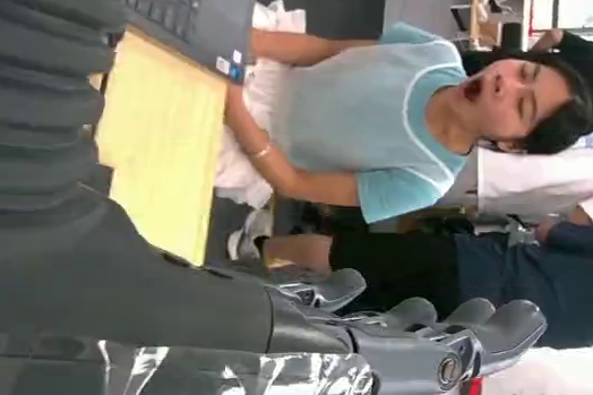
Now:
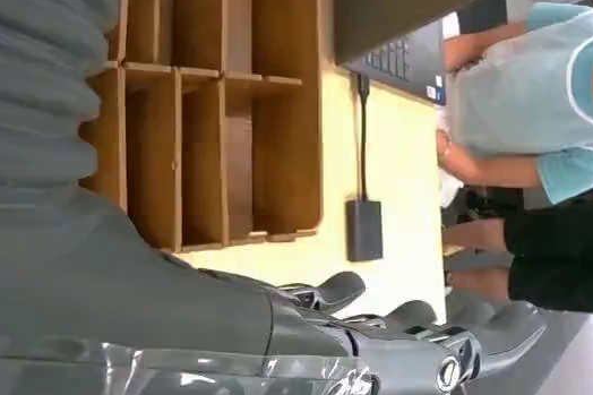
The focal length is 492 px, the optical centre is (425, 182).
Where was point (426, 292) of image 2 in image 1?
hidden
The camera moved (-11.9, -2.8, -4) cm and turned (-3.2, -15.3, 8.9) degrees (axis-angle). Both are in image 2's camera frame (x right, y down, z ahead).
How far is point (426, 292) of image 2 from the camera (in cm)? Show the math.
In image 1: hidden, so can't triangulate
Estimated depth ≈ 68.7 cm
